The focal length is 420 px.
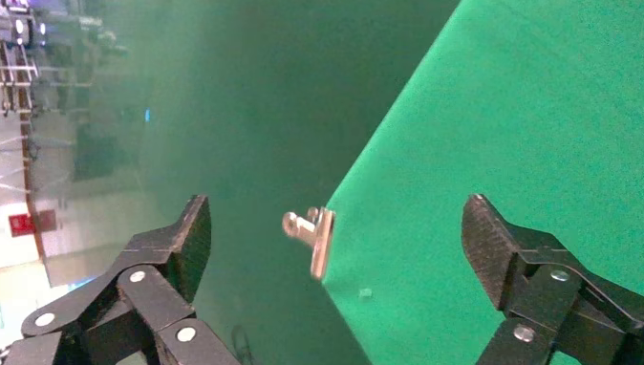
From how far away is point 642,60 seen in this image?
213mm

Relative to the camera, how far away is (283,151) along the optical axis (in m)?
0.477

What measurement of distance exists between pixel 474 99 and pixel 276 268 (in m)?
0.334

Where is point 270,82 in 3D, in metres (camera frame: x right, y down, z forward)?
(-0.059, -0.114, 0.477)

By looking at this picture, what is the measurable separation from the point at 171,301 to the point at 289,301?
0.434 meters

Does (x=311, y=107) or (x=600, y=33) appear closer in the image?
(x=600, y=33)

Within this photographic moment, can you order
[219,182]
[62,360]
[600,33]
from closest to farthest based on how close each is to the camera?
[62,360] → [600,33] → [219,182]

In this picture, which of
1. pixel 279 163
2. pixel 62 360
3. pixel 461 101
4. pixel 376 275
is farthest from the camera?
pixel 279 163

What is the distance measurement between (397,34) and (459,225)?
155 mm

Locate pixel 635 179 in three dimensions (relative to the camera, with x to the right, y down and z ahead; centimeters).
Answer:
(16.6, -0.2, 22.2)

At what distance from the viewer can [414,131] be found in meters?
0.320

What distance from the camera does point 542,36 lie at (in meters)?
0.244

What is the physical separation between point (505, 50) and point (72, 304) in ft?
0.865

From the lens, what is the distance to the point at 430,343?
0.341 meters

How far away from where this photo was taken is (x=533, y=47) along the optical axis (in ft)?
0.816

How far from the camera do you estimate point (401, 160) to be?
333mm

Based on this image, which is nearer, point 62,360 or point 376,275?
point 62,360

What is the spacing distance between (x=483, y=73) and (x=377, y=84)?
97mm

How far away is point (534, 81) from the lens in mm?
252

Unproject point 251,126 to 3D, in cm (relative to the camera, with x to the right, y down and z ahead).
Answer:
(-8.9, -7.0, 52.4)

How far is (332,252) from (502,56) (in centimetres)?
23.6

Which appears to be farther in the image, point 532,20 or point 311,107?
point 311,107

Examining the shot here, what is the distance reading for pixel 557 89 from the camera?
24.3cm
